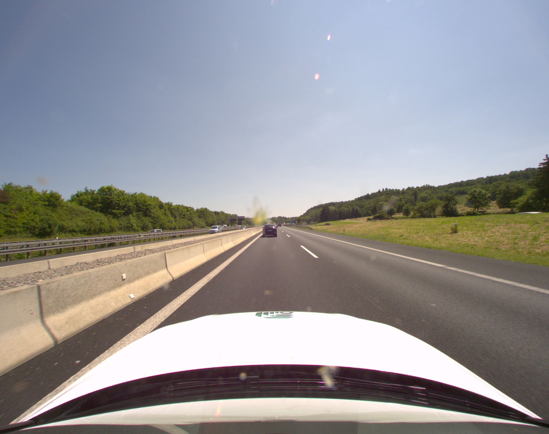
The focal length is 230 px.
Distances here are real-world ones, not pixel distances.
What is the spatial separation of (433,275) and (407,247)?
788cm

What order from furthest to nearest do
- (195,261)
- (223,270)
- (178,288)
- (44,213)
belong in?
1. (44,213)
2. (195,261)
3. (223,270)
4. (178,288)

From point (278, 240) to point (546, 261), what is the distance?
1699 cm

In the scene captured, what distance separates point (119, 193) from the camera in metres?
66.8

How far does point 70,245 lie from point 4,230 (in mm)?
31226

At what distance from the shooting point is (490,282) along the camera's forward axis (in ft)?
19.1

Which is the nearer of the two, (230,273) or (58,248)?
(230,273)

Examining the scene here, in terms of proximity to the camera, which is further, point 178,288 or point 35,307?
point 178,288

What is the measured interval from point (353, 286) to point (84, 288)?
5.25 m

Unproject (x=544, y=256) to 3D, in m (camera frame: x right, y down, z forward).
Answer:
(12.02, 1.73, 10.48)

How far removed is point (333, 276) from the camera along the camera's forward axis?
6.67m

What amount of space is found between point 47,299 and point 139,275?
2.05m

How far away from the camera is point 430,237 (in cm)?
1926

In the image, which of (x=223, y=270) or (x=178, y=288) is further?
(x=223, y=270)

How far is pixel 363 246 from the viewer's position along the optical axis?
15.0 meters

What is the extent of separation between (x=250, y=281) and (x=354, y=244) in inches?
469

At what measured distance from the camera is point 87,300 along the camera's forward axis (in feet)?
12.1

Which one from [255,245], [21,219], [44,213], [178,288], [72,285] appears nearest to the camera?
[72,285]

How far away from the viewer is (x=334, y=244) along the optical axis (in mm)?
16617

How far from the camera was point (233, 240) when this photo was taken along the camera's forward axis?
17346 mm

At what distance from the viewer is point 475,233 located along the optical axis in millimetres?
16439

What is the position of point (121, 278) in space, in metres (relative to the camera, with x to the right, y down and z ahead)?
(-3.00, 1.19, 4.46)

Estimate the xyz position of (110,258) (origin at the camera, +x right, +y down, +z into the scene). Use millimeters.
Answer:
(-5002, 1257, 6969)
